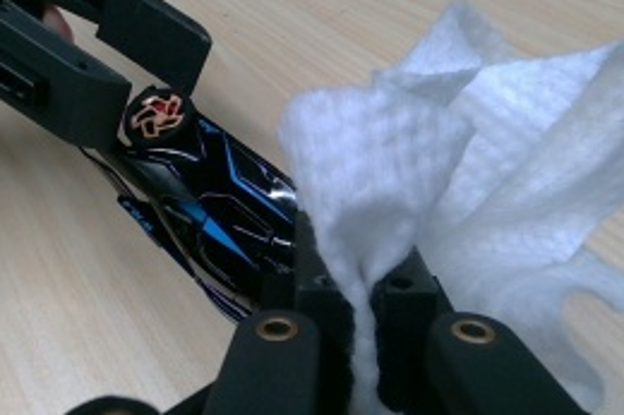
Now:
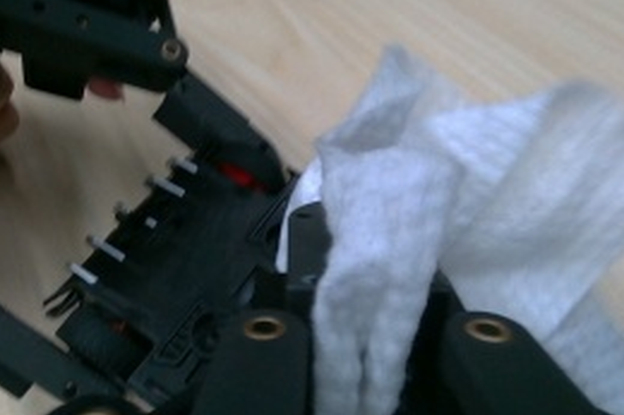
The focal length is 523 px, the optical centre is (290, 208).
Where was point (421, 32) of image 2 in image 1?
[318, 54]
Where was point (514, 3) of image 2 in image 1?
[387, 31]
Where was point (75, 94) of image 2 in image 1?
moved
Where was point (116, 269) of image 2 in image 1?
moved
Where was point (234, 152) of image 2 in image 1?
moved
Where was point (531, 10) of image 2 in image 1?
[399, 35]
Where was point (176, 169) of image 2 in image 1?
moved
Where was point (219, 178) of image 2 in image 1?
moved
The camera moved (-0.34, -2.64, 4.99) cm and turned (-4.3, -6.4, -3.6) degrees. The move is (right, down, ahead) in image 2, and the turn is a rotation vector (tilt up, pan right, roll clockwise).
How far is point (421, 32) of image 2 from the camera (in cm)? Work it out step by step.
In image 1: (318, 54)
Lens distortion: small
With the camera's turn undone = (318, 54) rotated by (4.3, 6.4, 3.6) degrees = (390, 12)
Disparity in x = 390 − 421 = -31 px
Pixels from centre = 390 − 290 = 100 px
Depth = (focal length × move right − pixels from centre × move ahead) ÷ disparity = (523 × (-0.34) − 100 × 4.99) ÷ (-31) = (-177.82 − 499) ÷ (-31) = -676.82 ÷ (-31) = 21.8 cm
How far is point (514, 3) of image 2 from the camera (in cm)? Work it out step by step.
In image 1: (387, 31)
Lens distortion: small
With the camera's turn undone = (387, 31) rotated by (4.3, 6.4, 3.6) degrees = (466, -11)
Disparity in x = 466 − 514 = -48 px
Pixels from centre = 466 − 290 = 176 px
Depth = (focal length × move right − pixels from centre × move ahead) ÷ disparity = (523 × (-0.34) − 176 × 4.99) ÷ (-48) = (-177.82 − 878.24) ÷ (-48) = -1056.06 ÷ (-48) = 22.0 cm
